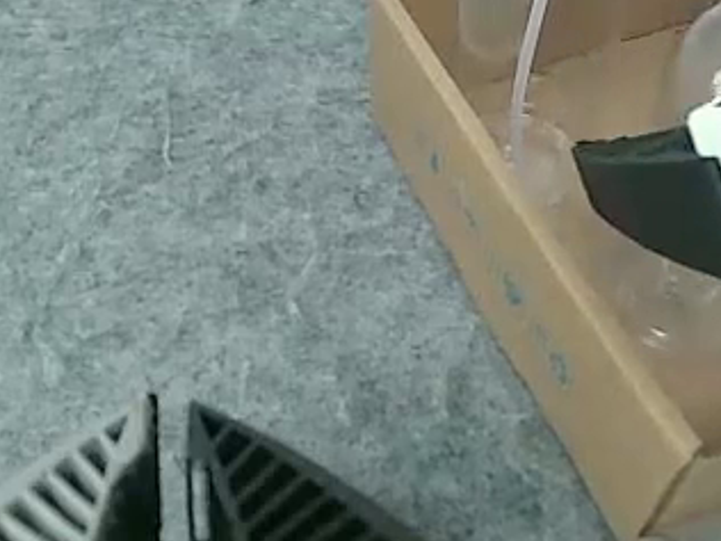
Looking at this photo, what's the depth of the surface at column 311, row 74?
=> about 33.5 cm
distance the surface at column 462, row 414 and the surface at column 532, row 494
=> about 2.6 cm
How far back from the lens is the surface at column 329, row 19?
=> about 35.0 cm
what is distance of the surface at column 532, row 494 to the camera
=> about 26.1 cm
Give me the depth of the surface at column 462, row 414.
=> about 27.2 cm
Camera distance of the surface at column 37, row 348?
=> about 27.7 cm
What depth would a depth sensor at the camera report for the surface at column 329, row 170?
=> about 31.2 cm
